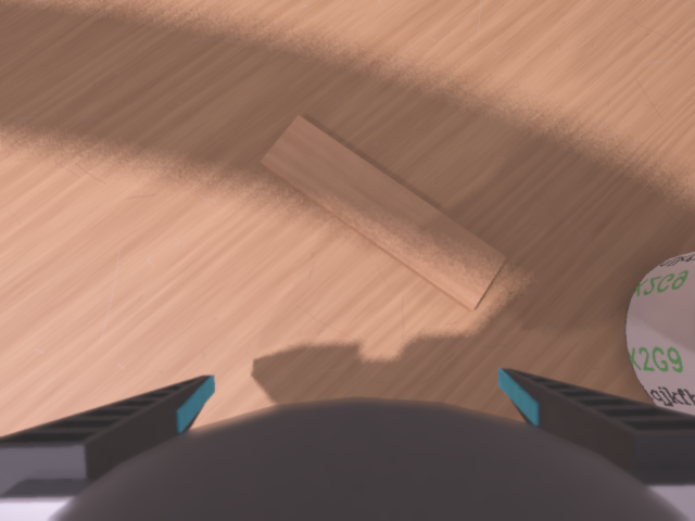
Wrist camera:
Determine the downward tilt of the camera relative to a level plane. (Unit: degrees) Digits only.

78

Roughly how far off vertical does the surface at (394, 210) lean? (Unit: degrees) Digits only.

90

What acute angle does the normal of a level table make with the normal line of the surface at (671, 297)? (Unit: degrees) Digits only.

90

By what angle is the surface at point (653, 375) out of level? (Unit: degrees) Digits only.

90

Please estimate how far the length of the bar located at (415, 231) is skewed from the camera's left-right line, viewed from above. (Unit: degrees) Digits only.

35

